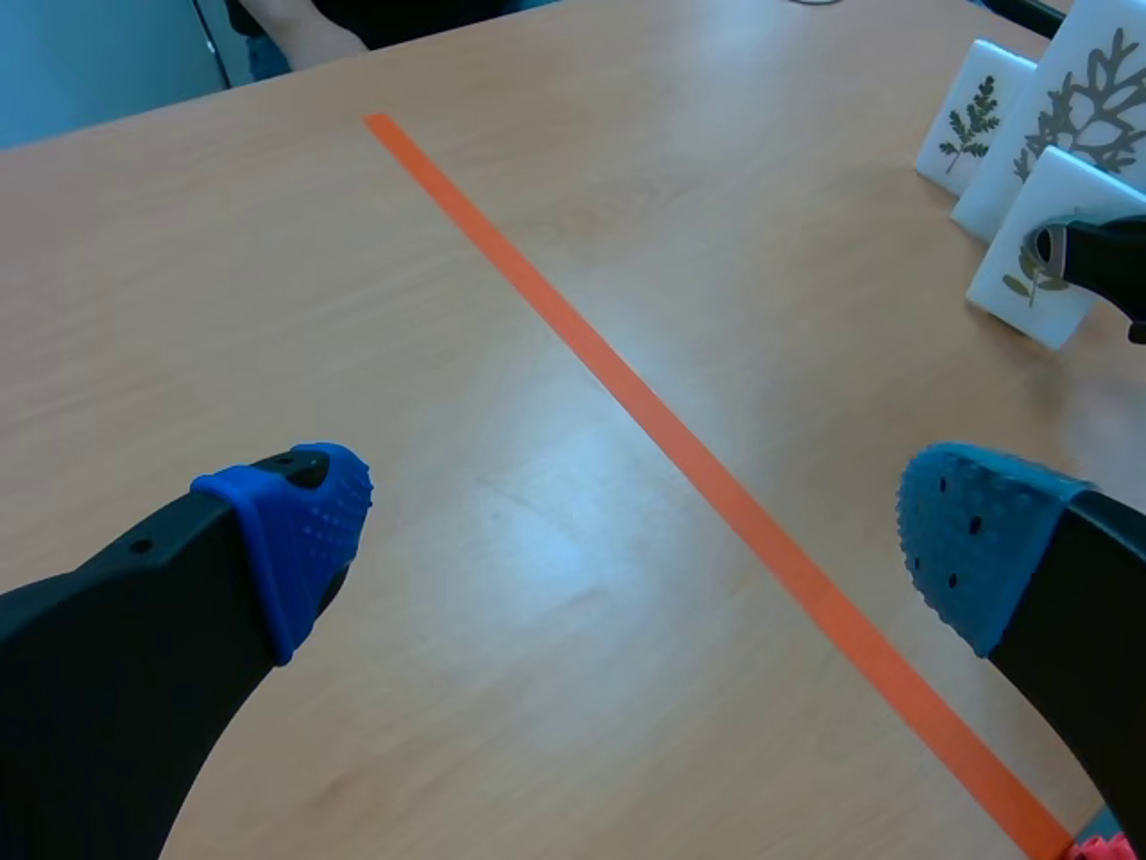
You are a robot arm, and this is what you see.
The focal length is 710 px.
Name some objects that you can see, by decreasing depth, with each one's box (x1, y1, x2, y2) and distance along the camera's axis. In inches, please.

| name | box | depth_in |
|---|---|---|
| white box with leaf print | [915, 41, 1035, 195] | 17.7 |
| white box with leaf print | [967, 147, 1146, 349] | 16.3 |
| white box with leaf print | [953, 0, 1146, 240] | 15.4 |
| orange tape strip | [365, 115, 1073, 860] | 10.7 |

